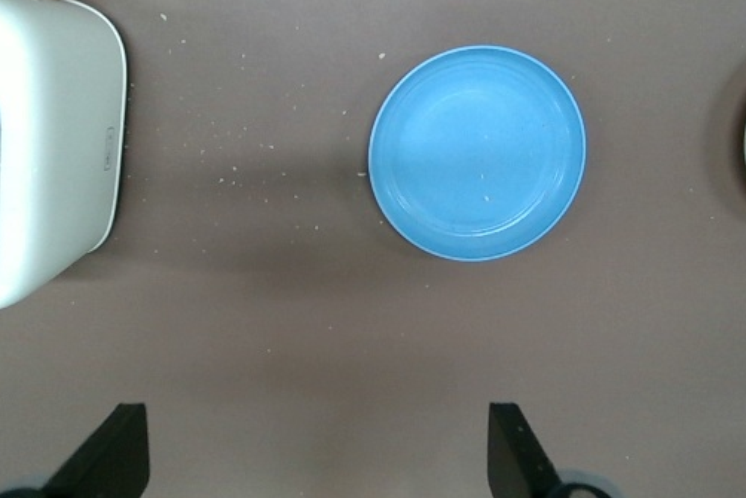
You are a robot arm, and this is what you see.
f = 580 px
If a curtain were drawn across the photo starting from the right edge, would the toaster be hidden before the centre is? no
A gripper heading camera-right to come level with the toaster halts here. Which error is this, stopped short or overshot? overshot
